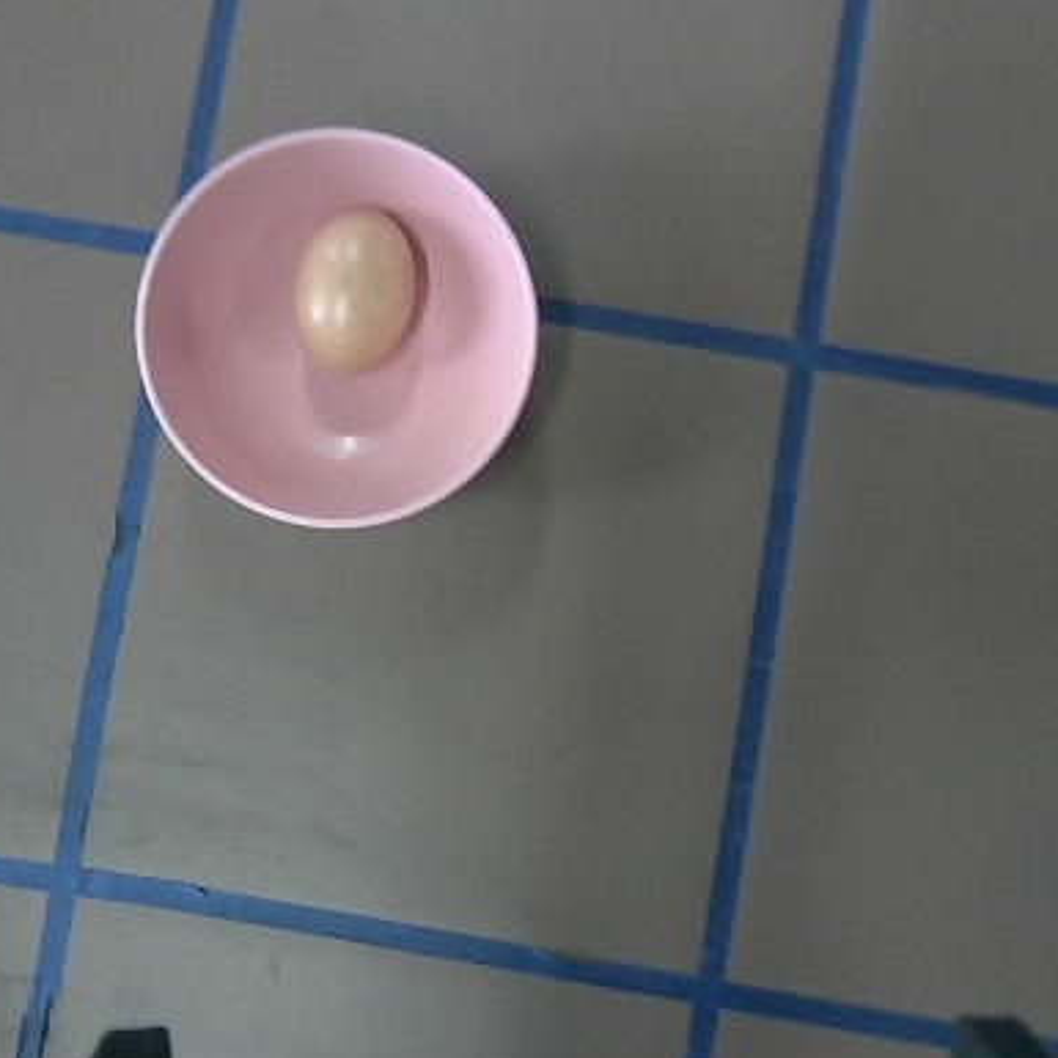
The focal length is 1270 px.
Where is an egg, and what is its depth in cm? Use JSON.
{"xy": [355, 267], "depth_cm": 44.7}
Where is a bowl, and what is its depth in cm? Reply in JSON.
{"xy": [314, 446], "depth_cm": 47.3}
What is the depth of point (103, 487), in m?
0.481
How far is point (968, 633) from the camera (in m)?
0.475
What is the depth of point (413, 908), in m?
0.471
